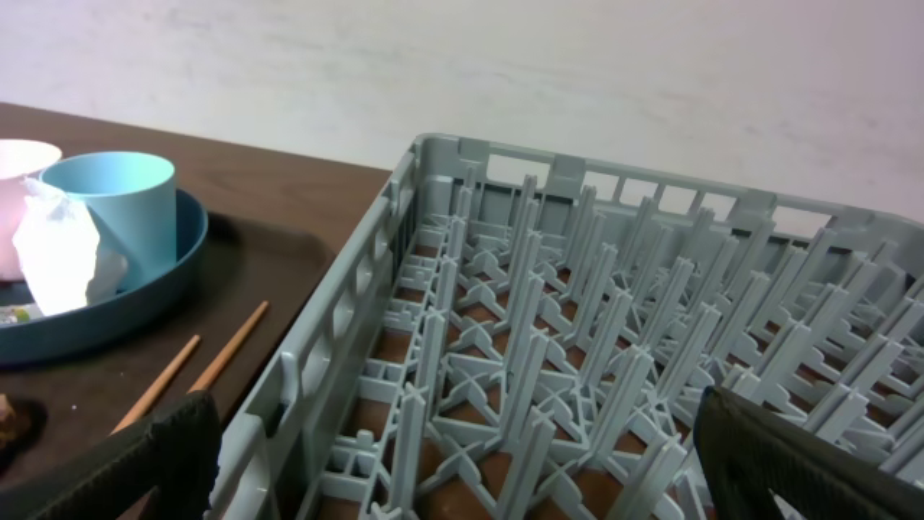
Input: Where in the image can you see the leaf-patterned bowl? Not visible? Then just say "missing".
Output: missing
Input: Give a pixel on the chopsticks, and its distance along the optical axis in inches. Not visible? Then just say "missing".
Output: column 218, row 364, 12 inches
